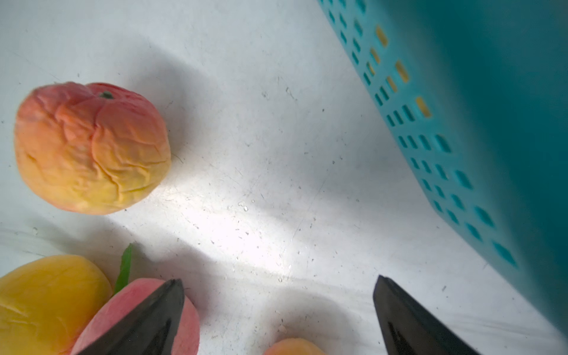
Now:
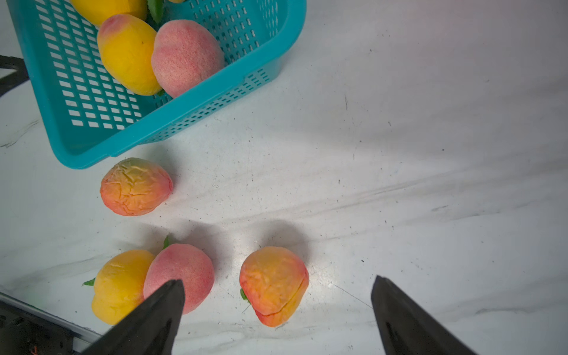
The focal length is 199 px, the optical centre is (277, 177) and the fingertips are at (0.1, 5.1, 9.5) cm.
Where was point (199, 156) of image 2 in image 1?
[232, 143]
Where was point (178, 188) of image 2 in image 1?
[172, 181]
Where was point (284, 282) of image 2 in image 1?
out of view
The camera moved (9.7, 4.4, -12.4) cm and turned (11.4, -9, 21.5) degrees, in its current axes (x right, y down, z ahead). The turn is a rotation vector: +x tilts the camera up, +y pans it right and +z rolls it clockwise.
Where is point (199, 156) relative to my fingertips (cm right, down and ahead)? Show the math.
Same point in image 1: (232, 143)
Lens distortion: small
Without the rotation = (232, 143) rotated by (-11.4, 9, -21.5) degrees = (262, 195)
Disparity in x = 262 − 199 = 63 px
Pixels from centre = 262 − 277 = -15 px
Depth = (focal length × move right − pixels from centre × move ahead) / disparity = (199 × 9.7 − (-15) × (-12.4)) / 63 = (1930.3 − 186) / 63 = 1744.3 / 63 = 27.7 cm
Right of the camera = (x − centre x) × depth / focal length = (199 − 277) × 27.7 / 199 = -10.9 cm
Down from the camera = (y − centre y) × depth / focal length = (156 − 177) × 27.7 / 199 = -2.9 cm
From the fingertips = (right, down, depth) − fingertips = (-10.9, -2.9, 27.7) − (0.1, 5.1, 9.5) = (-11.0, -8.0, 18.2) cm
Would closing now pinch that exact spot? no
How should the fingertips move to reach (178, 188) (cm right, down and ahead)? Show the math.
Same point in image 1: (172, 181)
Lens distortion: small
Without the rotation = (172, 181) rotated by (-11.4, 9, -21.5) degrees = (221, 251)
Disparity in y = 251 − 188 = 63 px
Pixels from centre = 251 − 177 = 74 px
Depth = (focal length × move down − pixels from centre × move ahead) / disparity = (199 × 4.4 − 74 × (-12.4)) / 63 = (875.6 − (-917.6)) / 63 = 1793.2 / 63 = 28.5 cm
Right of the camera = (x − centre x) × depth / focal length = (178 − 277) × 28.5 / 199 = -14.2 cm
Down from the camera = (y − centre y) × depth / focal length = (188 − 177) × 28.5 / 199 = 1.6 cm
From the fingertips = (right, down, depth) − fingertips = (-14.2, 1.6, 28.5) − (0.1, 5.1, 9.5) = (-14.3, -3.5, 19.0) cm
Would closing now pinch that exact spot? no
